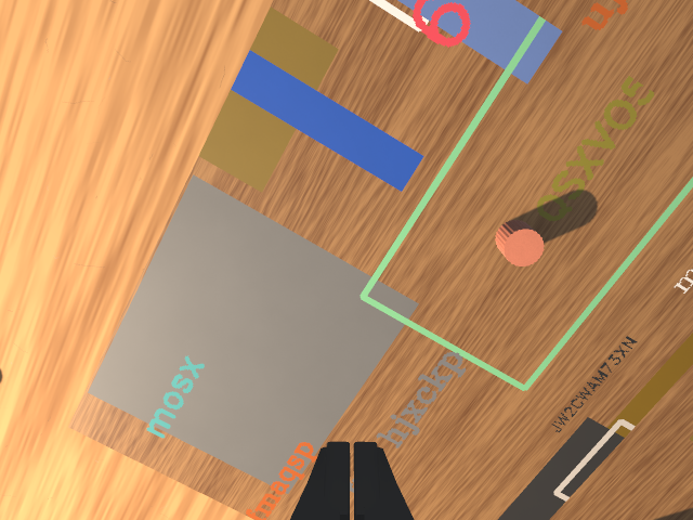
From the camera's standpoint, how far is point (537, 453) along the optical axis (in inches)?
13.11

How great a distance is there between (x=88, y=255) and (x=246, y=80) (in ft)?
0.467

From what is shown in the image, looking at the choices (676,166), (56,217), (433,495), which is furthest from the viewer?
(433,495)

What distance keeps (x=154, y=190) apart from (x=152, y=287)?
0.060m

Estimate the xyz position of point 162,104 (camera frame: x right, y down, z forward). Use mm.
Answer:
(-100, -85, 280)

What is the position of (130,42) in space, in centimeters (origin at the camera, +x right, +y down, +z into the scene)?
(-11.4, -11.4, 27.1)

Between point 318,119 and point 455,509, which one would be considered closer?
point 318,119

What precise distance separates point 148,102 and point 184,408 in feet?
0.629

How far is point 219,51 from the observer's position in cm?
27.0

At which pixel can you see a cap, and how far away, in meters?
(519, 243), 0.270 meters

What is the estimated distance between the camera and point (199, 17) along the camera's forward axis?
266 millimetres

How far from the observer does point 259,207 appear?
29.3 cm

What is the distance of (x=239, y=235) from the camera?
298mm

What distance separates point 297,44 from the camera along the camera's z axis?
265mm

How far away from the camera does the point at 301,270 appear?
30.3 cm

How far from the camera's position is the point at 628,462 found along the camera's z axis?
331mm

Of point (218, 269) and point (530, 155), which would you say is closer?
point (530, 155)
